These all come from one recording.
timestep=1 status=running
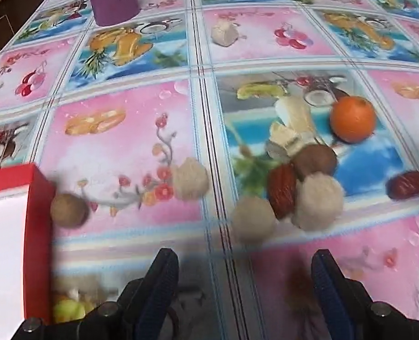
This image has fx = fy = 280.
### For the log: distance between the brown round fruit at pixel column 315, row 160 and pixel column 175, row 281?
It's about 9.8cm.

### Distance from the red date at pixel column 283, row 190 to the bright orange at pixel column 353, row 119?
6.9cm

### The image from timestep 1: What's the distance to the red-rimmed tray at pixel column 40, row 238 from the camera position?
The depth is 13.8cm.

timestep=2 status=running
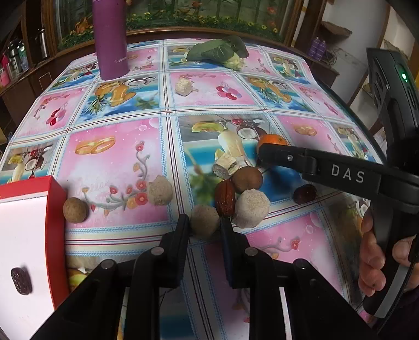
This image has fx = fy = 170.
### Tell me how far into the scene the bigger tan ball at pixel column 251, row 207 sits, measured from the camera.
It's roughly 11.4cm from the lens.

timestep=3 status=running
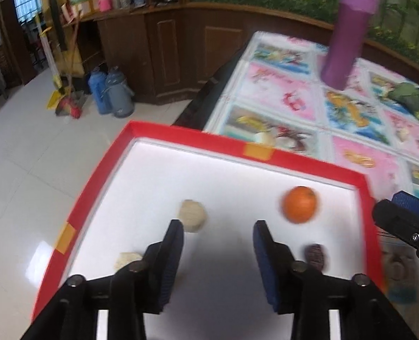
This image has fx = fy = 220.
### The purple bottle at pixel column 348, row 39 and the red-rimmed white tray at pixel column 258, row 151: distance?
Roughly 29.5cm in a straight line.

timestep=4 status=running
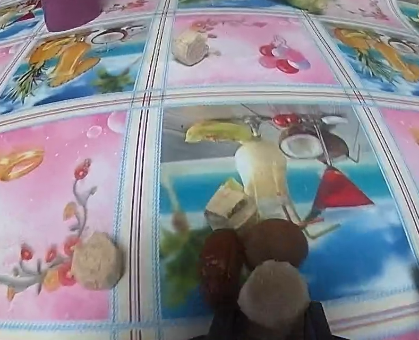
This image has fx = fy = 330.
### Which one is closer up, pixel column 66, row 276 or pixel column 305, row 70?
That's pixel column 66, row 276.

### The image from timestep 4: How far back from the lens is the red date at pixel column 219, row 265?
12.1cm from the camera.

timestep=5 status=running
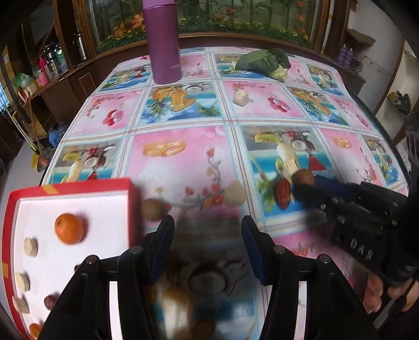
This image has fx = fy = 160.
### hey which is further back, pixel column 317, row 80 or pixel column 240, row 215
Pixel column 317, row 80, by depth.

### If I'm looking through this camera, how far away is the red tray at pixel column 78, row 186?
It's 13.0cm away.

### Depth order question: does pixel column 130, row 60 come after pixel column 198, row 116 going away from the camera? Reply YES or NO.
YES

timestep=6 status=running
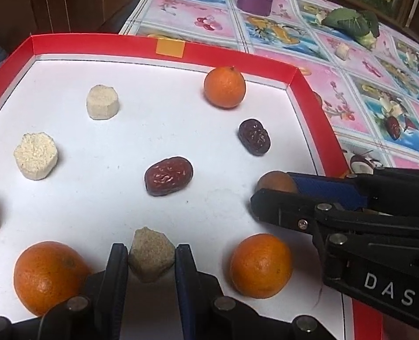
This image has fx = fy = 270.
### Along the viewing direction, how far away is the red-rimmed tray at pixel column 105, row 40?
The red-rimmed tray at pixel column 105, row 40 sits about 21.2cm away.

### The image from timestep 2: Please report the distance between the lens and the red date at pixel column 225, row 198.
It's about 13.0cm away.

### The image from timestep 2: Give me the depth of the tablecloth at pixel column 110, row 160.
It's roughly 14.9cm from the lens.

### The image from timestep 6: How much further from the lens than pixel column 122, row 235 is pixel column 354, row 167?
Just about 8.7cm.

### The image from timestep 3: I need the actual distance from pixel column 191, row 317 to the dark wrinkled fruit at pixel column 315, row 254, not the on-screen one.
About 10.7cm.

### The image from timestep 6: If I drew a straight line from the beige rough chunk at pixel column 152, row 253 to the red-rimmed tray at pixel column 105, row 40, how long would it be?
They're about 19.4cm apart.

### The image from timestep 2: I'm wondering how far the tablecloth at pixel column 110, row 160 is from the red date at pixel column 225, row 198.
roughly 11.8cm

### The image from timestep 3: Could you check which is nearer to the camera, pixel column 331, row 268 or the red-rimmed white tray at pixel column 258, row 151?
It's pixel column 331, row 268.

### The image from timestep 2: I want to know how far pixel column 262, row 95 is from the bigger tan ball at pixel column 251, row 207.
I get 23.2cm.

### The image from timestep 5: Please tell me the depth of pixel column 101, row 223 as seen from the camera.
I'd estimate 13.3cm.

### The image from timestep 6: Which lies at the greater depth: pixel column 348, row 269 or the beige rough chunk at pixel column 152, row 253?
I think the beige rough chunk at pixel column 152, row 253.

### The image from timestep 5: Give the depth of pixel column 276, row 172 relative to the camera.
It's 17.2cm away.

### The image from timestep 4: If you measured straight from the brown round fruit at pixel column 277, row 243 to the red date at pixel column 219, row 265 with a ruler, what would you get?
I'd say 2.3cm.

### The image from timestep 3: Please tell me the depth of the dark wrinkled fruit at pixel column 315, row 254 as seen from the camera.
Roughly 14.9cm.

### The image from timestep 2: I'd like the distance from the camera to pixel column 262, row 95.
Pixel column 262, row 95 sits about 26.9cm away.

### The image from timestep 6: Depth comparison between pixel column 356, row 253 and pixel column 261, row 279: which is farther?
It would be pixel column 261, row 279.

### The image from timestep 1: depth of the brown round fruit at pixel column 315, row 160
The depth is 15.0cm.

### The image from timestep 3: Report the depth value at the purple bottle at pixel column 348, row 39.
Estimated at 26.8cm.

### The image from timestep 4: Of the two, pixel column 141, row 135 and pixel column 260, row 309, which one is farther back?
Pixel column 141, row 135 sits farther back.

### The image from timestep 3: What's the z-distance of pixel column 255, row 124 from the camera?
I'd estimate 26.9cm.

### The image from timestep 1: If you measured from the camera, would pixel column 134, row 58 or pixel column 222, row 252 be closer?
Pixel column 222, row 252 is the nearer one.

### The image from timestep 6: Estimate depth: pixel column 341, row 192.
Close to 14.3cm.

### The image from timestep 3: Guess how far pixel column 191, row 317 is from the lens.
I'd estimate 13.0cm.

